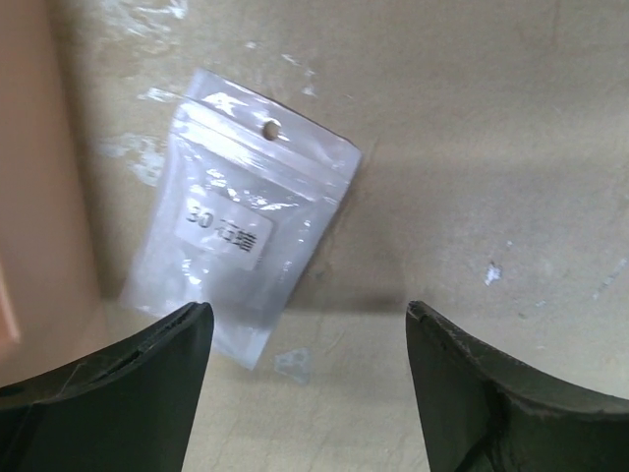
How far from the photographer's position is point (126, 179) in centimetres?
15.0

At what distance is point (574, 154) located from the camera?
13.3 cm

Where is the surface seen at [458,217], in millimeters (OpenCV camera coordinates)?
(50, -6, 144)

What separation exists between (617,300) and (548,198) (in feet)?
0.164

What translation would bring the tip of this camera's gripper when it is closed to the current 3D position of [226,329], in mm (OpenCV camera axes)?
(-32, 11, 20)

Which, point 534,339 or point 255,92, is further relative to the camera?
point 534,339

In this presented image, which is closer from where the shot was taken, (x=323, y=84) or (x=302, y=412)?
(x=323, y=84)

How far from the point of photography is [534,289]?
0.497 feet

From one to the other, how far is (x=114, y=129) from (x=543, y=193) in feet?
0.477

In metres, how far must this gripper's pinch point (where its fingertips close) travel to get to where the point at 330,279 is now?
0.016

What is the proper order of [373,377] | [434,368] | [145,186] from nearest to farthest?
[434,368], [145,186], [373,377]

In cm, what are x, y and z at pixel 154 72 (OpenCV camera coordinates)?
(-5.1, -5.2, 13.6)

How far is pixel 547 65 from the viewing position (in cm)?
12.5

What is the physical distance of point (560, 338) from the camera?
158 mm

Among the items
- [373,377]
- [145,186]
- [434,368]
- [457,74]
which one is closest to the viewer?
[434,368]

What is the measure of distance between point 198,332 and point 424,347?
0.224 ft

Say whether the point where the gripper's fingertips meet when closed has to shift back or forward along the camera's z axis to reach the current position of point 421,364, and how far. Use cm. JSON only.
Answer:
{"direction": "back", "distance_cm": 2.6}

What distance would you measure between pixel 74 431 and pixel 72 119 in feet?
0.364

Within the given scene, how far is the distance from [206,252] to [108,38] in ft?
0.244

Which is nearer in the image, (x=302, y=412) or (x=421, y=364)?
(x=421, y=364)

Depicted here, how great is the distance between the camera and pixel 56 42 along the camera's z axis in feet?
0.442

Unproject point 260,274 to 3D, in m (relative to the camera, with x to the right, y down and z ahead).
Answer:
(-0.020, 0.014, 0.156)

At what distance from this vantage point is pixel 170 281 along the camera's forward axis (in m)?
0.159

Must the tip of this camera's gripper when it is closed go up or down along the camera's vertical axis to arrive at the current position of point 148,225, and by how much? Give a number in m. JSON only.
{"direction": "up", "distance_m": 0.030}

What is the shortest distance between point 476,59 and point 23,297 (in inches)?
5.98

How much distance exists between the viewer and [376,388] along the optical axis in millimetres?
173

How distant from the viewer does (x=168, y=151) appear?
0.142m
